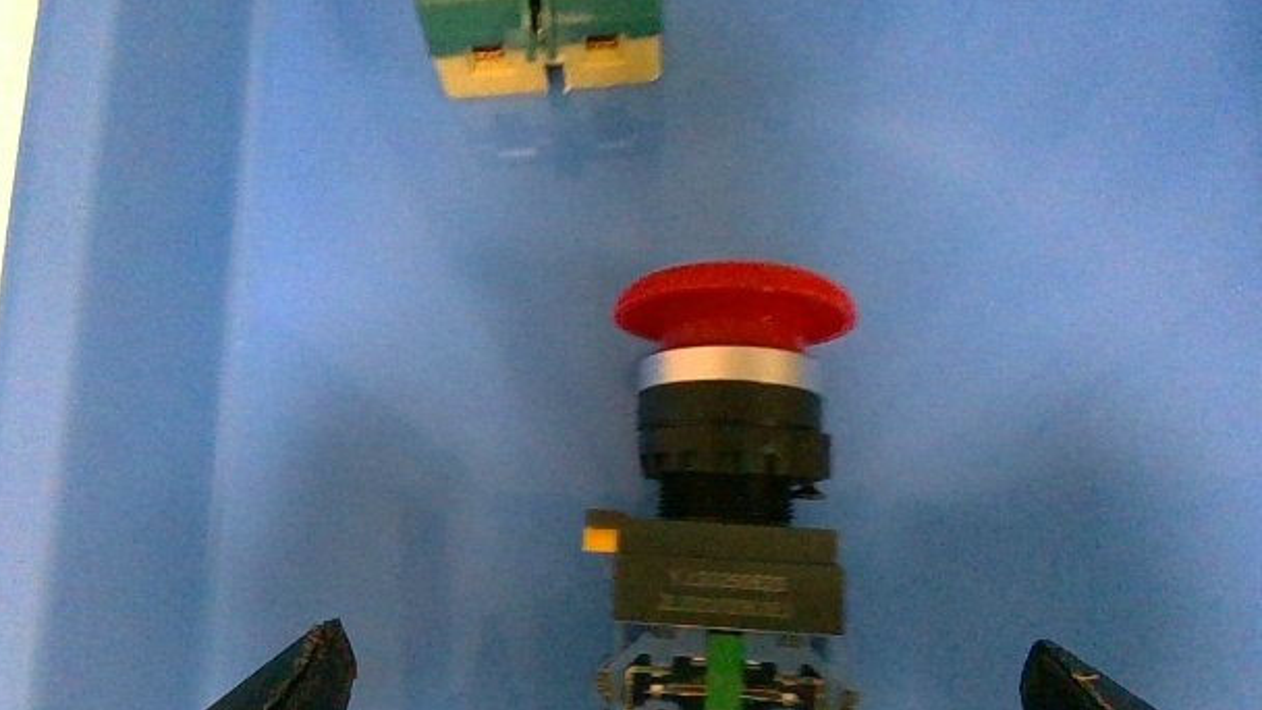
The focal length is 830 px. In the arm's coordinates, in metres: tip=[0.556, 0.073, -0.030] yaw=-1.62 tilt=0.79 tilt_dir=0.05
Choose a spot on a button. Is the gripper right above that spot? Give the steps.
Button: pixel (727, 551)
Where the gripper would land: (668, 637)
Error right in the image ~ 0.007 m
Error up in the image ~ 0.012 m
Image right, in the arm's axes = (cos(yaw), sin(yaw)) = (cos(-1.62), sin(-1.62)) = (-0.049, -0.999)
Image up, in the arm's axes = (-sin(yaw), cos(yaw)) = (0.999, -0.049)
Move = error right * image right + error up * image up = 0.007 * (-0.049, -0.999) + 0.012 * (0.999, -0.049) = (0.012, -0.008) m
Target = tip + move = (0.556, 0.073) + (0.012, -0.008) = (0.568, 0.065) m
Length of the move = sqrt(0.012**2 + (-0.008)**2) = 0.014 m
Lined up (within 0.02 m)? 0.014 < 0.02, so yes
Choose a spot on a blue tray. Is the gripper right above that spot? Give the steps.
Blue tray: pixel (185, 470)
Where the gripper would land: (668, 637)
Error right in the image ~ -0.087 m
Error up in the image ~ 0.029 m
Image right, in the arm's axes = (cos(yaw), sin(yaw)) = (cos(-1.62), sin(-1.62)) = (-0.049, -0.999)
Image up, in the arm's axes = (-sin(yaw), cos(yaw)) = (0.999, -0.049)
Move = error right * image right + error up * image up = -0.087 * (-0.049, -0.999) + 0.029 * (0.999, -0.049) = (0.033, 0.085) m
Target = tip + move = (0.556, 0.073) + (0.033, 0.085) = (0.589, 0.158) m
Length of the move = sqrt(0.033**2 + 0.085**2) = 0.091 m
Lined up (within 0.02 m)? 0.091 >= 0.02, so no
